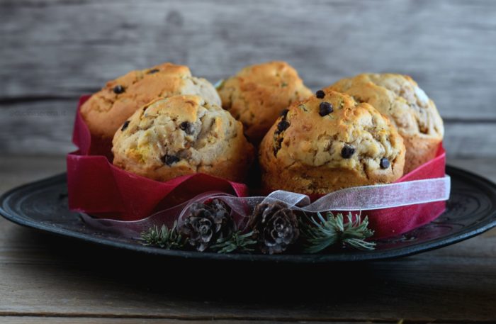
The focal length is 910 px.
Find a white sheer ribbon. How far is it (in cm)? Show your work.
Pixel: (297, 203)
Edges: (84, 220), (450, 189)
Size in pixels = sqrt((450 - 84)**2 + (220 - 189)**2) = 367 px
True size ~ 18.5 cm
Depth = focal length * true size / size in pixels = 910 * 18.5 / 367 = 45.9 cm
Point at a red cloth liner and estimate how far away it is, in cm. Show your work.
Pixel: (155, 195)
Edges: (67, 178), (444, 206)
Size in pixels = sqrt((444 - 67)**2 + (206 - 178)**2) = 378 px
True size ~ 20.3 cm
Depth = focal length * true size / size in pixels = 910 * 20.3 / 378 = 48.9 cm
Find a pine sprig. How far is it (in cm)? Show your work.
Pixel: (337, 232)
Edges: (302, 231), (373, 232)
Size in pixels = sqrt((373 - 302)**2 + (232 - 231)**2) = 71 px
True size ~ 3.4 cm
Depth = focal length * true size / size in pixels = 910 * 3.4 / 71 = 43.6 cm
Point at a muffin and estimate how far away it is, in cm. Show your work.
Pixel: (329, 147)
Edges: (260, 152), (402, 141)
Size in pixels = sqrt((402 - 260)**2 + (152 - 141)**2) = 142 px
True size ~ 7.2 cm
Depth = focal length * true size / size in pixels = 910 * 7.2 / 142 = 46.1 cm
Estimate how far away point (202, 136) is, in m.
0.472
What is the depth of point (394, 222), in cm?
47.2
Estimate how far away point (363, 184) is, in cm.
46.0
